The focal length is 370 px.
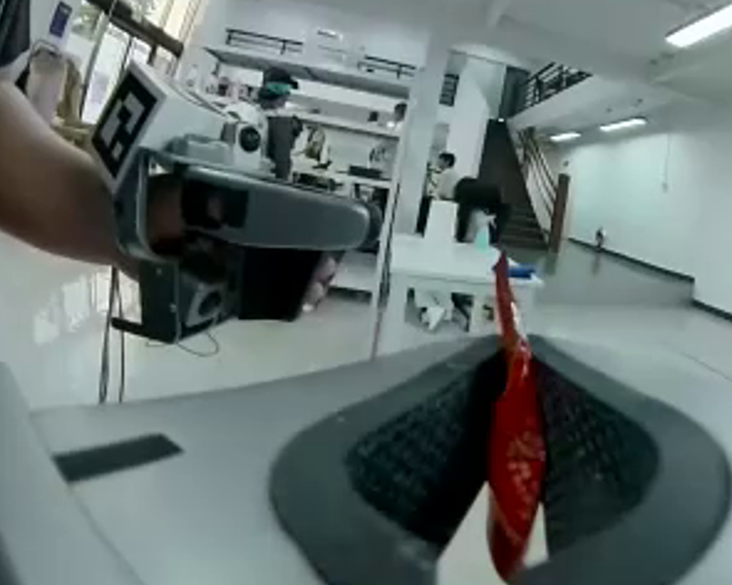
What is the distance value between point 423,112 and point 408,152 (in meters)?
0.397

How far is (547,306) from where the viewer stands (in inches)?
143.40

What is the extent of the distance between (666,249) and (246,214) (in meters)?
5.532

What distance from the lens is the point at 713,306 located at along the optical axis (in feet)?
10.760

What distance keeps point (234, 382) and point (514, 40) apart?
3506 millimetres

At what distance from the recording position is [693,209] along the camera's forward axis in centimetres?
339.2

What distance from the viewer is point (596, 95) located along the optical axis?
367.5 centimetres

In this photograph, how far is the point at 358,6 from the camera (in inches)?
116.31

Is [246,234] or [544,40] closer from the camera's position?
[246,234]

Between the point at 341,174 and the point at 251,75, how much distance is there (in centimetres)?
133.2

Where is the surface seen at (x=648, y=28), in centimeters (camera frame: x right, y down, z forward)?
(235.4, -222.7, 202.7)

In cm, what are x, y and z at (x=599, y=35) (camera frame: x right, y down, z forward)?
(209.7, -239.0, 247.8)

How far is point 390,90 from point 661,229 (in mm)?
4130

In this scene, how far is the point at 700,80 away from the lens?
252.7cm

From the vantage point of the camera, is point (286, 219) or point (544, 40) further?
point (544, 40)

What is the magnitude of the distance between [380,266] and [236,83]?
1.969 metres

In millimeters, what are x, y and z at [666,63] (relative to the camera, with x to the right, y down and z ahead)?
(2885, -2165, 2376)

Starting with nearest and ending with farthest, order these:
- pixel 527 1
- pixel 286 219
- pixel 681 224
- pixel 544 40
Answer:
pixel 286 219 < pixel 527 1 < pixel 544 40 < pixel 681 224

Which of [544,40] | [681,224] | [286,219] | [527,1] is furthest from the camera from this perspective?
[681,224]

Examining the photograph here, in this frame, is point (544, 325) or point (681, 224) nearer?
point (544, 325)

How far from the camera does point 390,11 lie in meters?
2.919

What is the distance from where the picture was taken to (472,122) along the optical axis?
4.952 meters

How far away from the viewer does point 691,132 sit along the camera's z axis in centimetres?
321.0
